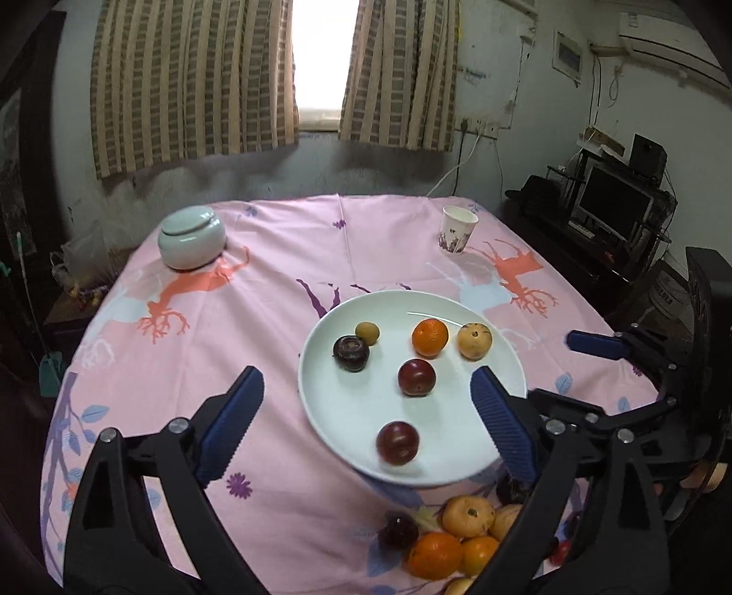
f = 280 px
Between the dark purple fruit at x=351, y=353 and the pale green lidded jar at x=192, y=238, the distance is 341 millimetres.
Depth comparison of the paper cup at x=458, y=229 and the pale green lidded jar at x=192, y=238: the farther is the paper cup.
The distance separating the paper cup at x=458, y=229 and the white plate at x=362, y=412 is roughly 373 millimetres.
Seen from the camera, the spot at x=197, y=494 lies at a depth of 43 millimetres.
